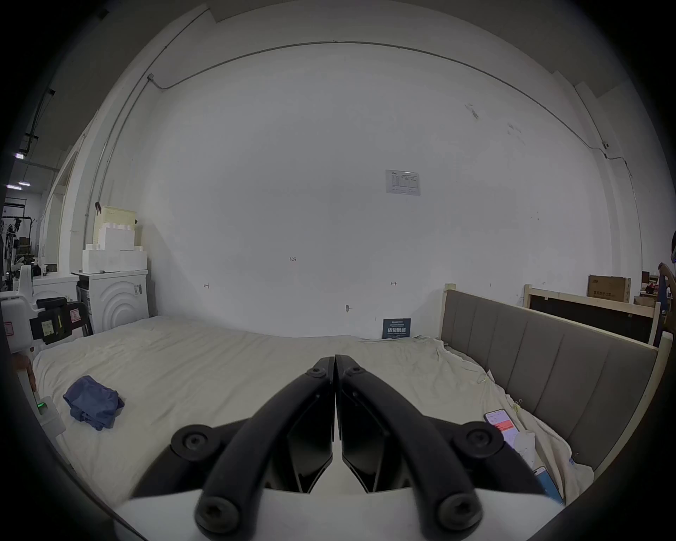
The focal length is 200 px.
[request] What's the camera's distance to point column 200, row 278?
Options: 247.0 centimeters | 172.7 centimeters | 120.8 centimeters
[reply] 120.8 centimeters
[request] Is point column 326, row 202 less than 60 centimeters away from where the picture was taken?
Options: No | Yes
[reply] No
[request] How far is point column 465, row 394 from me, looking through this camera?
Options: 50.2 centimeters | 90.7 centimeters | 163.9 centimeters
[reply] 50.2 centimeters
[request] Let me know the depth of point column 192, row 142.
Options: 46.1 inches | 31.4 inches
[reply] 46.1 inches
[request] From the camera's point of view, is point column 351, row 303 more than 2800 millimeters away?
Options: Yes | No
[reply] No
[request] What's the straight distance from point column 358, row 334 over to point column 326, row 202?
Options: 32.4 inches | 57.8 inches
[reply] 32.4 inches
